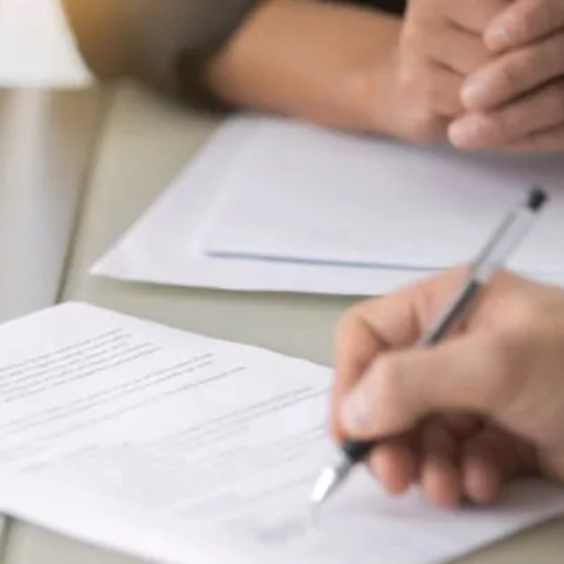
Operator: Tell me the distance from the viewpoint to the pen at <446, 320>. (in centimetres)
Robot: Roughly 76.2 cm.
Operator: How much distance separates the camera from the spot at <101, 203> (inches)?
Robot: Roughly 41.9 in.
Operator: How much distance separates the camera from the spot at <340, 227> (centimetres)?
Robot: Roughly 100.2 cm.
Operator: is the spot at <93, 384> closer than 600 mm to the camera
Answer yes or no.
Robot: No.
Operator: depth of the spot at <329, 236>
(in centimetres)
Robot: Roughly 99.2 cm.
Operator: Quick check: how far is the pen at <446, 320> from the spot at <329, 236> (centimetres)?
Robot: Roughly 23.4 cm.
